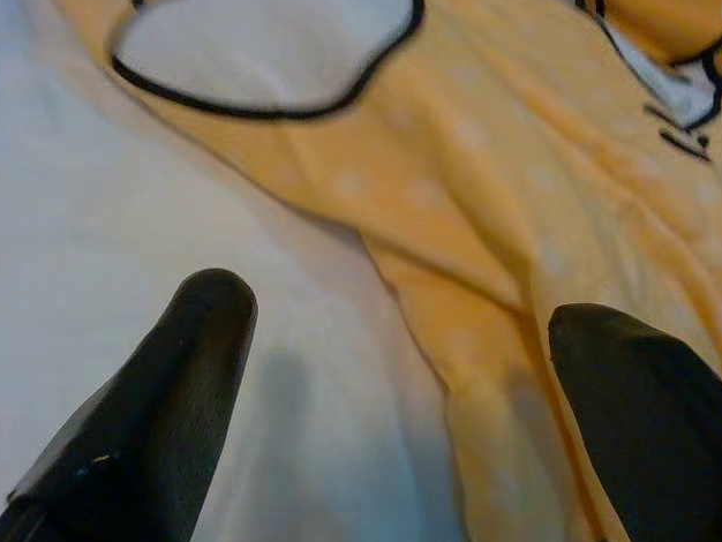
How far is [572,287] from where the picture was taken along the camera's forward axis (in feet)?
0.497

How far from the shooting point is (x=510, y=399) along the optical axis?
149mm

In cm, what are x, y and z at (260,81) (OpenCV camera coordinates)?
(-4.3, -8.1, 20.0)

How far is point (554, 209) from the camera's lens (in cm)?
16.4

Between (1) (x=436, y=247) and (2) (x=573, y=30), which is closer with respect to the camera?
(1) (x=436, y=247)

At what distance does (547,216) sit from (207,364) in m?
0.127

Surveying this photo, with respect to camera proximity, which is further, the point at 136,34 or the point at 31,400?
the point at 136,34

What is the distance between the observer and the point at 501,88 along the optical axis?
0.649 feet

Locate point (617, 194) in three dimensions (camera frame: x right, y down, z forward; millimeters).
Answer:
(104, -31, 190)

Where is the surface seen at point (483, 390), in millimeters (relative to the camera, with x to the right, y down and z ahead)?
(39, 38, 150)

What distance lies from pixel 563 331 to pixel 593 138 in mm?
136

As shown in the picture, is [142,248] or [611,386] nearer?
[611,386]

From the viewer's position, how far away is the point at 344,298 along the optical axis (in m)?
0.177

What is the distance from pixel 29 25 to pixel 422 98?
220 millimetres

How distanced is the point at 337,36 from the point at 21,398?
17.2 cm

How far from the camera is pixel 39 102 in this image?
0.719 ft

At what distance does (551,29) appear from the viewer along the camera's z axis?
0.223 meters

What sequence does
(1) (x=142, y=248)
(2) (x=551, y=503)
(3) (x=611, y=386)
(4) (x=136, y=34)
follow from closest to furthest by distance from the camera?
(3) (x=611, y=386) → (2) (x=551, y=503) → (1) (x=142, y=248) → (4) (x=136, y=34)

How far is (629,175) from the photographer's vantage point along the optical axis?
0.195m

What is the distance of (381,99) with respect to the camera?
182 mm

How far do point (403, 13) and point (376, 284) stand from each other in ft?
0.383

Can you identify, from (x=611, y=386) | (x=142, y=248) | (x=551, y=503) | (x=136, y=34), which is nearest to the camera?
(x=611, y=386)
